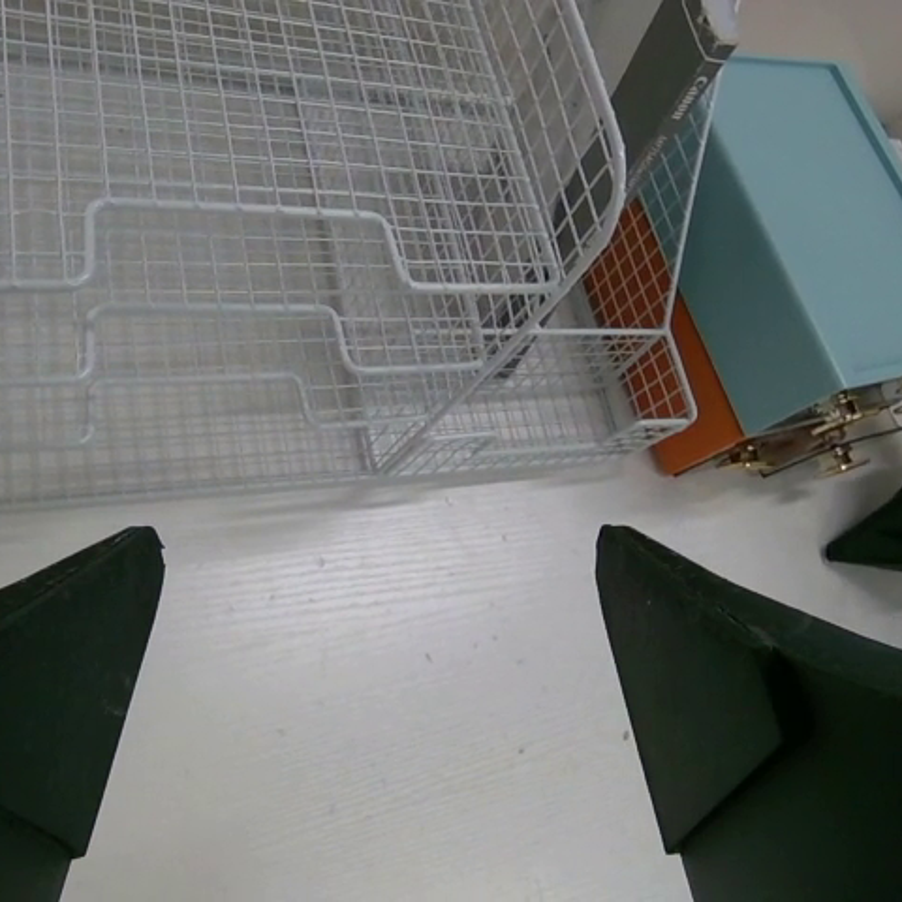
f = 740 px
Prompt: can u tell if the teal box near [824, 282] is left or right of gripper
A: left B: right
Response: B

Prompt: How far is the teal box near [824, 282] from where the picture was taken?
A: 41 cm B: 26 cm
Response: A

